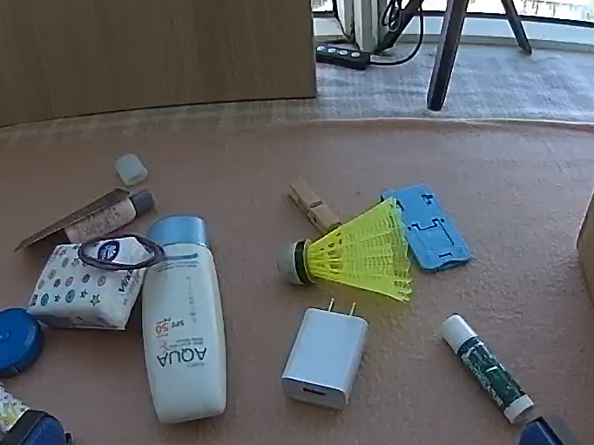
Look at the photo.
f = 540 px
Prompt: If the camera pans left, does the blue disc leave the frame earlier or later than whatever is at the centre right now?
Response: later

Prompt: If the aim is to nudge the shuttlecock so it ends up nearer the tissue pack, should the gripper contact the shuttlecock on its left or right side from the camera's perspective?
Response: right

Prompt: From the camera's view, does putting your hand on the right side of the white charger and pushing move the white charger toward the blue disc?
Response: yes

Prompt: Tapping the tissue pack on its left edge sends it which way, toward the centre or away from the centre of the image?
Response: toward the centre

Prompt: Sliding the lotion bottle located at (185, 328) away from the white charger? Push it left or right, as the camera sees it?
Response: left

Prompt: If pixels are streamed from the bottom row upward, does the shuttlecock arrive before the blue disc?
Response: no

